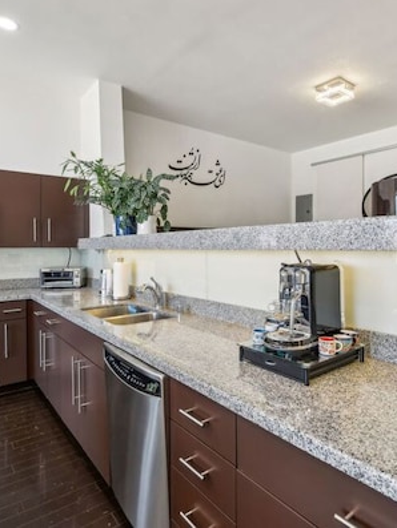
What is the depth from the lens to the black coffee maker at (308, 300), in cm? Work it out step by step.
Opposite edges: (313, 263), (313, 336)
Real size parallel to the image plane: about 24.7 cm
Size in the image = 336 - 263 = 73 px
Focal length: about 360 px
Depth = focal length * real size / size in the image = 360 * 24.7 / 73 = 121.8 cm
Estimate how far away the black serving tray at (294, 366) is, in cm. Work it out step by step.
Opposite edges: (239, 358), (364, 359)
Real size parallel to the image plane: about 38.7 cm
Size in the image = sqrt((364 - 239)^2 + (359 - 358)^2) = 125 px
Depth = focal length * real size / size in the image = 360 * 38.7 / 125 = 111.5 cm
